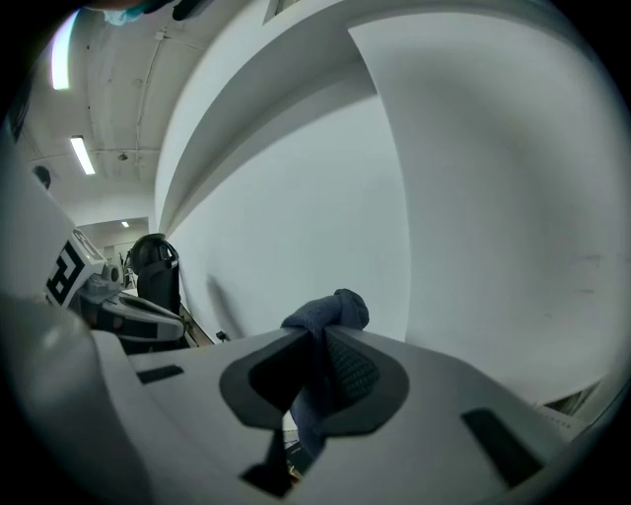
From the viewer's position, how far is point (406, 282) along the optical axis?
0.270 m

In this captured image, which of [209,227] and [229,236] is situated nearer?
[229,236]

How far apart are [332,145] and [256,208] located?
1.016 feet

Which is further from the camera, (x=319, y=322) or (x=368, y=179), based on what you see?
(x=368, y=179)

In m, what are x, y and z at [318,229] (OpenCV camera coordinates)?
(0.004, -0.054, 0.360)

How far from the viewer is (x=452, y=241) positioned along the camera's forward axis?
14.0 cm

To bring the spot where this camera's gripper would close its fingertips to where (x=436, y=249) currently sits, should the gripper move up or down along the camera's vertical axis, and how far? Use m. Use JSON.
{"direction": "up", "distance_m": 0.056}

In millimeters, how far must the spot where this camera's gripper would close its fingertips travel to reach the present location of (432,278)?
165

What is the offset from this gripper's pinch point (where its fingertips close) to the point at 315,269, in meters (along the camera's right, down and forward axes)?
(0.003, -0.005, 0.277)

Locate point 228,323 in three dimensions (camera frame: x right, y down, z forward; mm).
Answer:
(-571, 459, 821)

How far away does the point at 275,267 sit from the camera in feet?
1.534

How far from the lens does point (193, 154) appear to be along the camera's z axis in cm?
49.7

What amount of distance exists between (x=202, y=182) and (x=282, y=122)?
665 millimetres

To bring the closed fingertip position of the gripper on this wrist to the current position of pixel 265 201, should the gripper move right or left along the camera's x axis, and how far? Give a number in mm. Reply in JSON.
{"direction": "left", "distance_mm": 156}

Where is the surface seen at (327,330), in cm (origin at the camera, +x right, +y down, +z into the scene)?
(0.7, 5.5, 9.7)

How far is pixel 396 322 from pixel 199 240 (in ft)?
3.726

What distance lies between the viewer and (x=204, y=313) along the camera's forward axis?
113.8 cm

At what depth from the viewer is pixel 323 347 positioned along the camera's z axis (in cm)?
9.8

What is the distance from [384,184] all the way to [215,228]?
76.8 cm

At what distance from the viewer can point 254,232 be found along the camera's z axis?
49.6cm

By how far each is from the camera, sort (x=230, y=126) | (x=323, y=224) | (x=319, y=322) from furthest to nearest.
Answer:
(x=230, y=126) → (x=323, y=224) → (x=319, y=322)

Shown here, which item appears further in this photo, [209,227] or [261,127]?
[209,227]

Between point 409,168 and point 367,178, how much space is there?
0.138 meters

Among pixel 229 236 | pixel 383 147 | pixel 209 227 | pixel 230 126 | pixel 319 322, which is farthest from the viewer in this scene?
pixel 209 227

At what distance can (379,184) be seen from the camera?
270 millimetres

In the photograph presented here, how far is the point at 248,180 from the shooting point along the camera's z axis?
47.5cm

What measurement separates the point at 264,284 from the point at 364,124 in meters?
0.553
